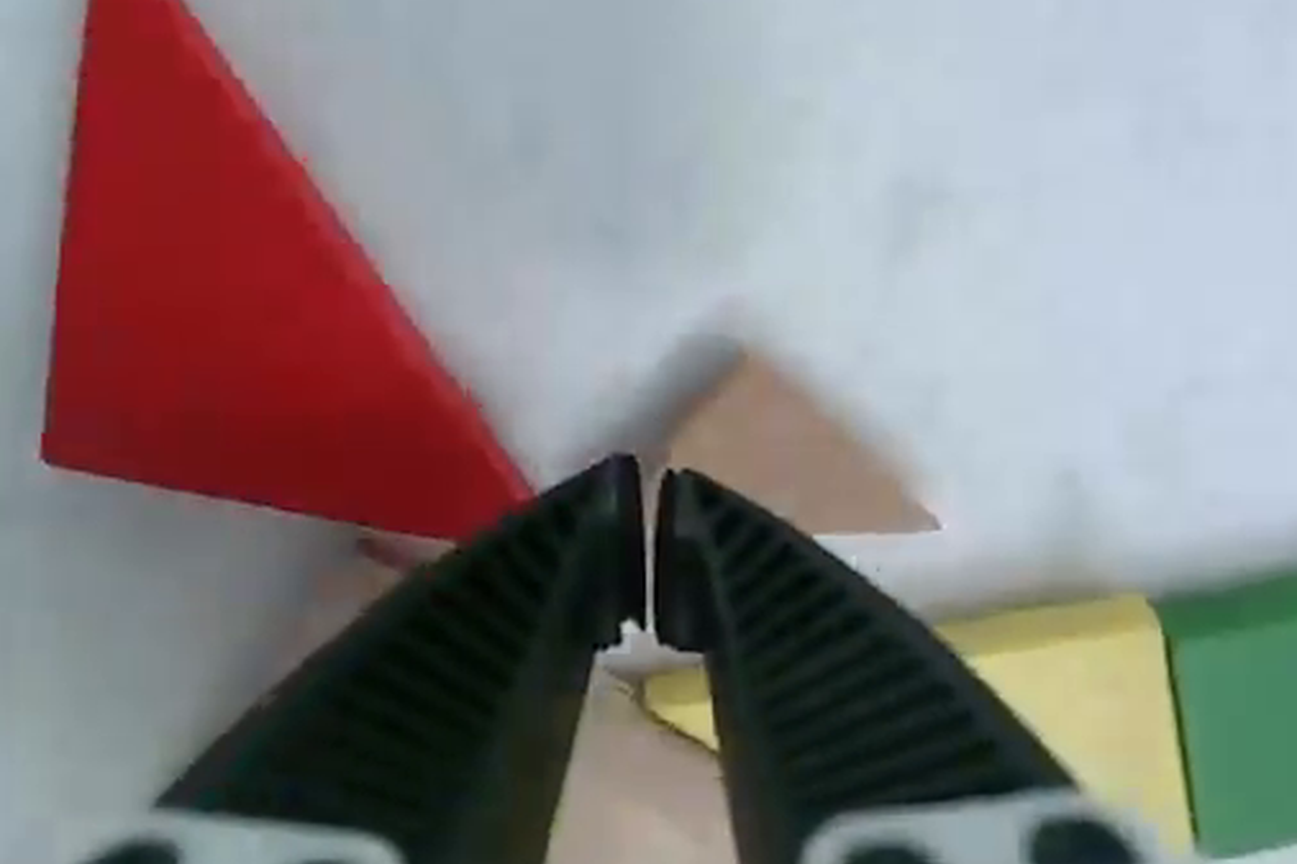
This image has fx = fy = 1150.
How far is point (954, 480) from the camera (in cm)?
15.8
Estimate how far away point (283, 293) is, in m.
0.15
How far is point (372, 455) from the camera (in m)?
0.15
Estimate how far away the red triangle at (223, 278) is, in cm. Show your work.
Real size ≈ 4.6 cm
Opposite edges: (46, 407), (329, 202)
Size in pixels = √((329 - 46)² + (407 - 202)²) = 349 px
Depth = focal length × real size / size in pixels = 1150 × 4.6 / 349 = 15.2 cm
